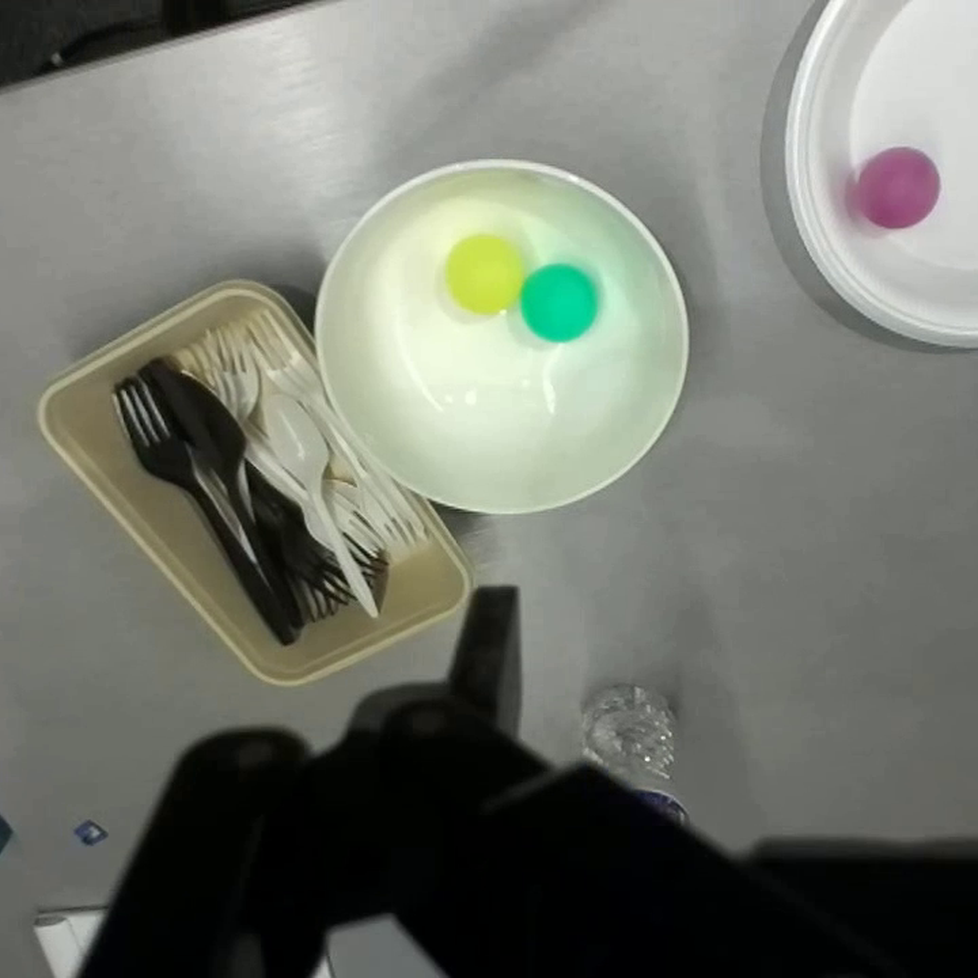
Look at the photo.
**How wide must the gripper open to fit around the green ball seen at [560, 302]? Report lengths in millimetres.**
40

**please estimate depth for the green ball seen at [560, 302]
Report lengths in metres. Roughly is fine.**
0.50

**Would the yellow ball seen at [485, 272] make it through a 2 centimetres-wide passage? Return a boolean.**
false

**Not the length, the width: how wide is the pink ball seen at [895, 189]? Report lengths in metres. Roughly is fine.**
0.04

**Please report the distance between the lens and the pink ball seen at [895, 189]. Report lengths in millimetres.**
486

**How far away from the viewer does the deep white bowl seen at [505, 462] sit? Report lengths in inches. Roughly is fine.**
21

